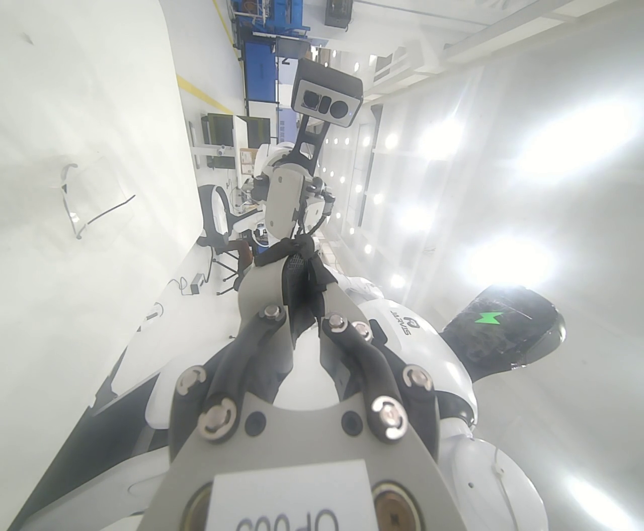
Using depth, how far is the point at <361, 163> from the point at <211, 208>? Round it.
roughly 5.3 m
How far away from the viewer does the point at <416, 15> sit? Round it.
It's roughly 4.0 m from the lens.
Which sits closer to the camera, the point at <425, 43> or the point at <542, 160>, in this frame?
That's the point at <542, 160>.
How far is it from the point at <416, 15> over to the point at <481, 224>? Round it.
3.8 m or so.
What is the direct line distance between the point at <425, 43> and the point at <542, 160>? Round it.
About 3.0 m, straight-line.
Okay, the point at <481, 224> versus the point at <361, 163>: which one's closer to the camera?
It's the point at <481, 224>.
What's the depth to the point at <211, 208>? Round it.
I'd estimate 2.3 m.
